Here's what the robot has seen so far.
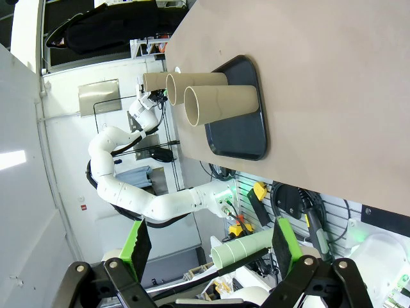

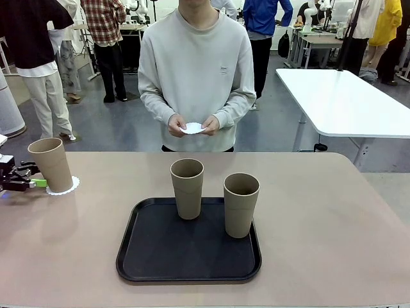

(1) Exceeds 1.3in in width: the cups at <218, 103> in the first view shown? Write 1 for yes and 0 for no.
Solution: 1
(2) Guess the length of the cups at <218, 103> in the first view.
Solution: about 7in
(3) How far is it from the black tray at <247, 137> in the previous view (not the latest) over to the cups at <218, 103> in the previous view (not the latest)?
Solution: about 7in
